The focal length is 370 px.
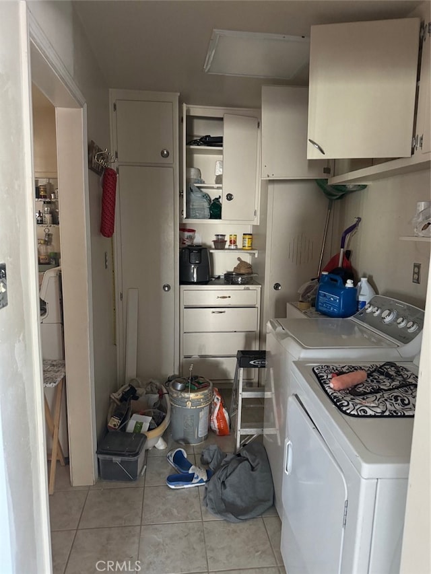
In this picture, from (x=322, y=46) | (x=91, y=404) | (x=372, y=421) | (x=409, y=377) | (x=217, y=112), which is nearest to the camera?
(x=372, y=421)

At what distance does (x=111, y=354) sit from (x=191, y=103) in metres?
1.94

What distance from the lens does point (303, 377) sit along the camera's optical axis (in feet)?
4.09

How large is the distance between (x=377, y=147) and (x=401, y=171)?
23cm

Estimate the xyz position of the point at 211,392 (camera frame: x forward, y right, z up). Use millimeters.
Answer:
(2332, -27, -662)

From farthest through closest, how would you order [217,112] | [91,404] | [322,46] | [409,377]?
[217,112] → [91,404] → [322,46] → [409,377]

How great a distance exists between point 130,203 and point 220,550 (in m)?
2.14

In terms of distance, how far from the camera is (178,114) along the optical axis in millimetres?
2660

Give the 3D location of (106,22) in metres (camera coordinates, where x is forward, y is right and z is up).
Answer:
(1.69, -0.49, 1.20)

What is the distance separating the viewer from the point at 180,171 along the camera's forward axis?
2809mm

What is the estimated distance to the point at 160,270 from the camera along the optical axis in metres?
2.79

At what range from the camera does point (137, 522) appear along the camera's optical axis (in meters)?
1.73

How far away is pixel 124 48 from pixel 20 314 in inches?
64.0

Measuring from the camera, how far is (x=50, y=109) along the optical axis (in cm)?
269

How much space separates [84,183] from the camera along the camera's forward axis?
68.3 inches

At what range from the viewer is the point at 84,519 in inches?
68.6

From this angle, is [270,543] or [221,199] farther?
[221,199]

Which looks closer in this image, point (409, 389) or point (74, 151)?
point (409, 389)

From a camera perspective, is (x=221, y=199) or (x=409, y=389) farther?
(x=221, y=199)

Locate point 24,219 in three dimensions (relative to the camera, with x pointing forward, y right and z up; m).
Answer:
(1.02, -0.52, 0.19)

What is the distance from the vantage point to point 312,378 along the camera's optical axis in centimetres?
122

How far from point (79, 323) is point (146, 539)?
1.02m

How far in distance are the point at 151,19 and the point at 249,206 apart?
1492 millimetres
